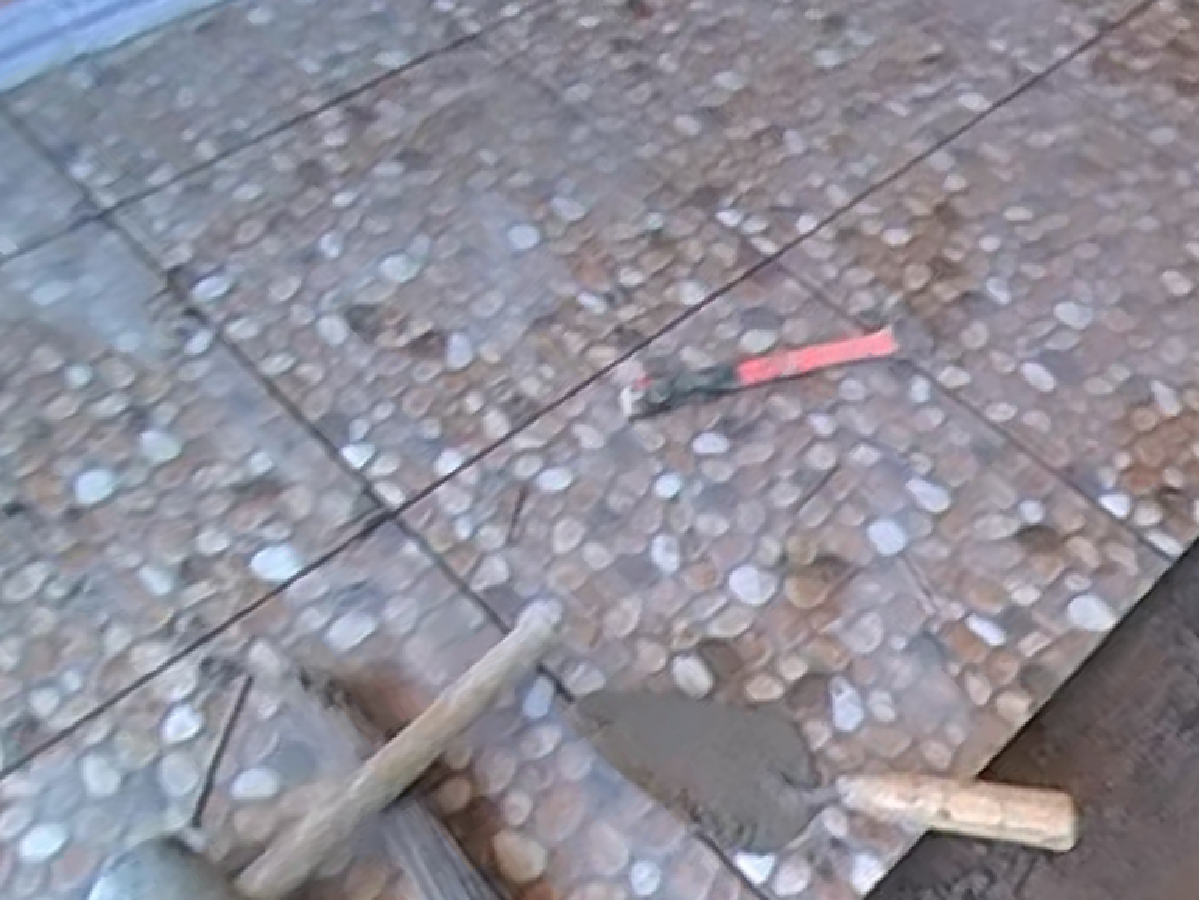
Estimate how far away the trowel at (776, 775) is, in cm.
73.6
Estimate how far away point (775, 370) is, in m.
0.95
